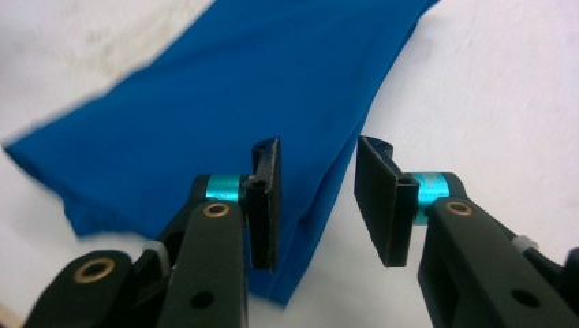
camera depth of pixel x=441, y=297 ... 0.067 meters
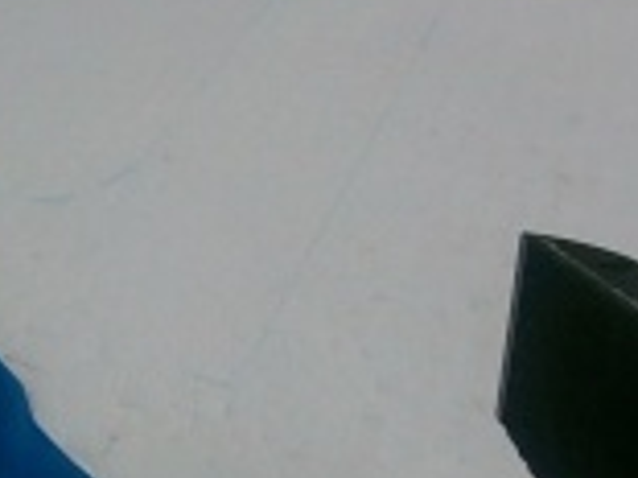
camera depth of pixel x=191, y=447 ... 0.216 meters
